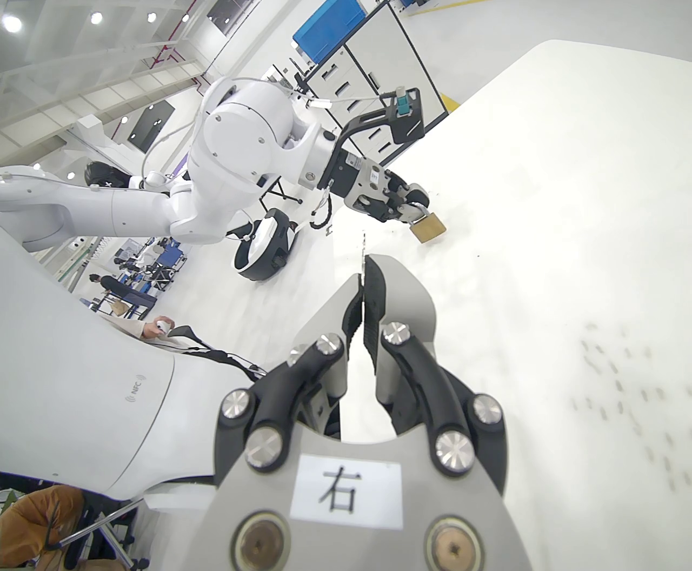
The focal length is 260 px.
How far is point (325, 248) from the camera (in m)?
1.78
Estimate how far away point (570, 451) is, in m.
0.18
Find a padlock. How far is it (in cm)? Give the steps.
Location: (428, 227)
Edge pixels: (411, 230), (433, 213)
Span in pixels = √((433 − 411)² + (230 − 213)²) = 28 px
Actual span ≈ 3.9 cm
Depth = focal length × actual span ÷ span in pixels = 260 × 3.9 ÷ 28 = 36.2 cm
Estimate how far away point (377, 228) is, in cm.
52.1
